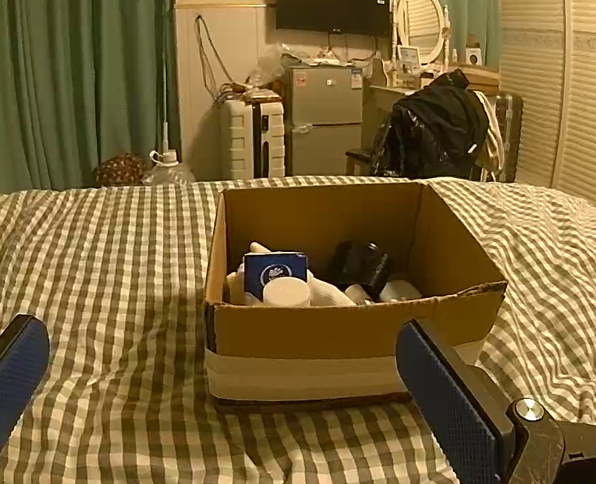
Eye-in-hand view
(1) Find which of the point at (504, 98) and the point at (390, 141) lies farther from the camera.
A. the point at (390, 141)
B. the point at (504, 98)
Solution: B
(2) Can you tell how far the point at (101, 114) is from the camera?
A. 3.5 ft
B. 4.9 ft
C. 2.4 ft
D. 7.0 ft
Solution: D
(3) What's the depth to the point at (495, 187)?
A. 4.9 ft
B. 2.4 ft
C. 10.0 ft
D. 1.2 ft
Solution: B
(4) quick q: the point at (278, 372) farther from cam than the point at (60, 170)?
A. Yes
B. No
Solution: B
